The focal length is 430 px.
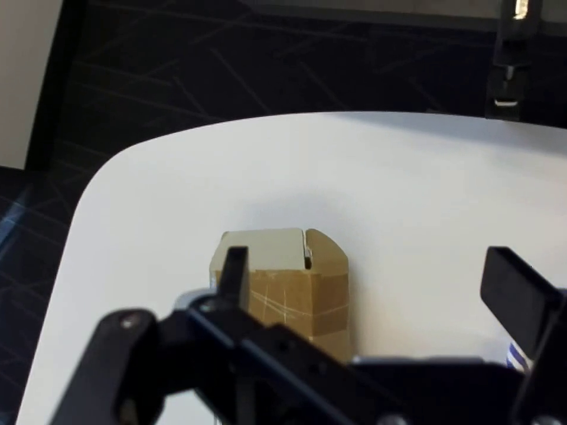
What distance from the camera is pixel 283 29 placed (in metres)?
1.33

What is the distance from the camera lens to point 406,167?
0.41m

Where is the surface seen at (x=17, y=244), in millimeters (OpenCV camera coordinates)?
(-1143, 138, 1861)

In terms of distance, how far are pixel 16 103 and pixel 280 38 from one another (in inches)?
40.29

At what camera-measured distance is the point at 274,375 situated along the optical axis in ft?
0.28

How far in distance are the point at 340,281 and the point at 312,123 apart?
168 millimetres

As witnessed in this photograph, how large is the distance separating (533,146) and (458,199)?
73 mm

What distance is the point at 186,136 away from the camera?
0.52 meters

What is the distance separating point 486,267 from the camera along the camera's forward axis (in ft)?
0.52

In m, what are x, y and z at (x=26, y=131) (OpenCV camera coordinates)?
(-0.984, -0.309, 1.659)

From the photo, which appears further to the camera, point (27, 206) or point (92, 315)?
point (27, 206)

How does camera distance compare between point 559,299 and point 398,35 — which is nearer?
point 559,299

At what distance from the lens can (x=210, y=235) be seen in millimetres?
501

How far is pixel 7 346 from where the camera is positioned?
73.42 inches

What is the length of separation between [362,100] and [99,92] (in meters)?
1.04

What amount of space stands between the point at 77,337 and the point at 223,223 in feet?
0.90

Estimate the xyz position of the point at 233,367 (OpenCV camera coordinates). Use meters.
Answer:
(-0.011, 0.035, 0.098)

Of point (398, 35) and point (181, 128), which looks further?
point (181, 128)

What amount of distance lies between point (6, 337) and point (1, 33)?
1238 mm

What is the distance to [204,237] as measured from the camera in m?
0.50

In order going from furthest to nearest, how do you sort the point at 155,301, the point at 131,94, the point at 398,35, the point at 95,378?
the point at 131,94 → the point at 398,35 → the point at 155,301 → the point at 95,378

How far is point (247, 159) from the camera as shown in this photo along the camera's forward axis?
485mm

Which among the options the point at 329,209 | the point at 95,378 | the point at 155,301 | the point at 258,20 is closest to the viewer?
the point at 95,378
